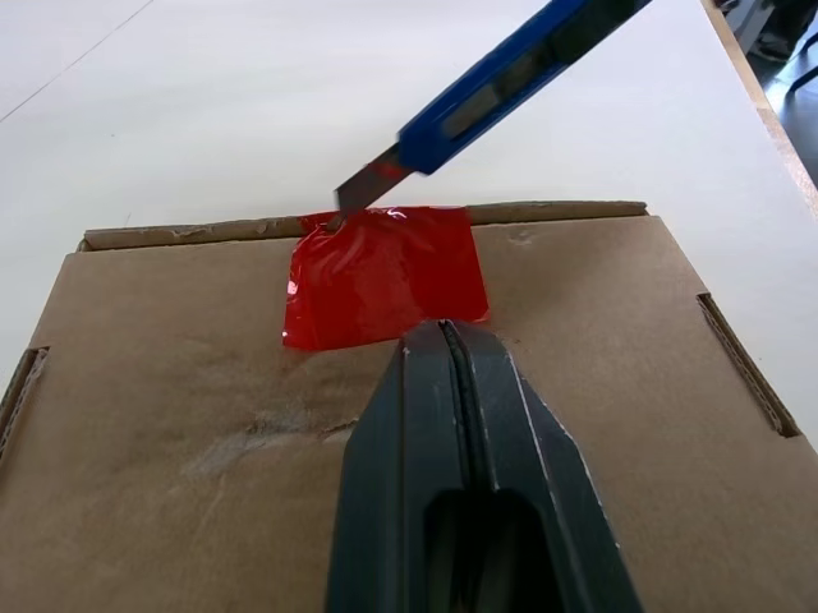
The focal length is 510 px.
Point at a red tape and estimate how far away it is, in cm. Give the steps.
Location: (385, 273)
Opposite edges: (288, 286), (479, 265)
Size in pixels = sqrt((479 - 288)^2 + (286 - 265)^2) = 192 px
Actual size: about 4.3 cm
Depth = focal length * actual size / size in pixels = 510 * 4.3 / 192 = 11.4 cm
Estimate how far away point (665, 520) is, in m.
0.085
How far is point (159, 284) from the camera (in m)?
0.116
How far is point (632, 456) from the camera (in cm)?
9.3
